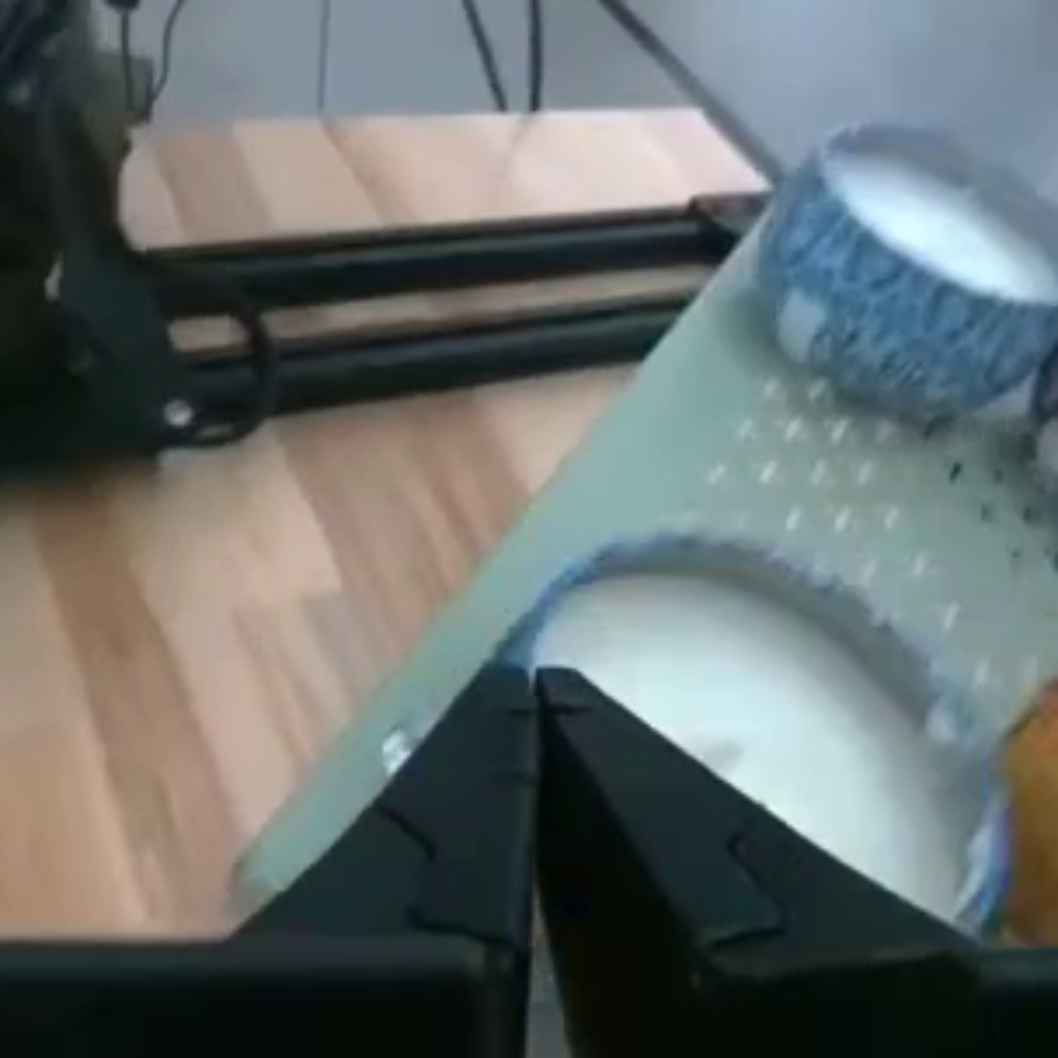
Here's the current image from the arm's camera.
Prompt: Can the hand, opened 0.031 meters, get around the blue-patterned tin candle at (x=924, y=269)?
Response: Nope.

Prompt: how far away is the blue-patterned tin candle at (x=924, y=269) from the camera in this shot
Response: 19.8 centimeters.

